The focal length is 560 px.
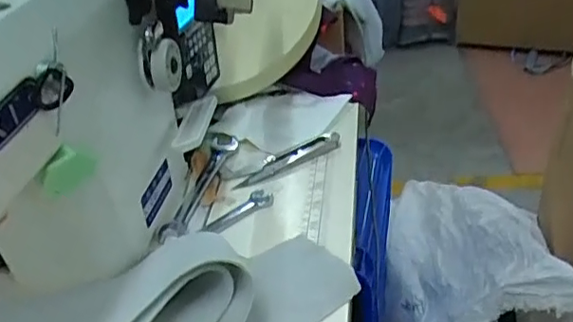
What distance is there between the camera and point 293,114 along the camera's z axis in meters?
0.574

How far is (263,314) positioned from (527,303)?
18.03 inches

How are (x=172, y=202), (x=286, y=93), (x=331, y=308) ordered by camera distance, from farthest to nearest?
1. (x=286, y=93)
2. (x=172, y=202)
3. (x=331, y=308)

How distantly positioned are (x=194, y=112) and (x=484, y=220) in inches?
24.14

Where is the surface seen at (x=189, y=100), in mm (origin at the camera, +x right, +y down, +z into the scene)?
(-86, -53, 499)

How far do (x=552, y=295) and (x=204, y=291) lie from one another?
516 mm

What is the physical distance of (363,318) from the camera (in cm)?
86.3

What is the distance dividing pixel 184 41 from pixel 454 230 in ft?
2.229

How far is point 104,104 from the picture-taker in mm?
383

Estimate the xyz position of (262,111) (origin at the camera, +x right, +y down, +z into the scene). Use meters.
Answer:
(-0.025, -0.051, 0.577)

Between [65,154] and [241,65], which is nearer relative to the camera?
[65,154]

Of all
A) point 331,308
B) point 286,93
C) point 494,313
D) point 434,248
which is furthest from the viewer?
point 434,248

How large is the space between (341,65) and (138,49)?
0.292 meters

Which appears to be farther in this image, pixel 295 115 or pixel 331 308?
pixel 295 115

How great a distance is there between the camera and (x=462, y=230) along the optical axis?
973 millimetres

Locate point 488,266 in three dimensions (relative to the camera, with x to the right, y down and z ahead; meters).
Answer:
(0.306, 0.161, 0.856)

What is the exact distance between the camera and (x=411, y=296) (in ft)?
3.306

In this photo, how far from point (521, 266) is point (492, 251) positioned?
0.114m

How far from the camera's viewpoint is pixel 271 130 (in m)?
0.549

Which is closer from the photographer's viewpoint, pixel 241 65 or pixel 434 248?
pixel 241 65

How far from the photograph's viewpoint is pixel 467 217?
971 mm

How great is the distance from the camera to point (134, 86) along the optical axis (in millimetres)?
416

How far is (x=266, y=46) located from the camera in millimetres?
574
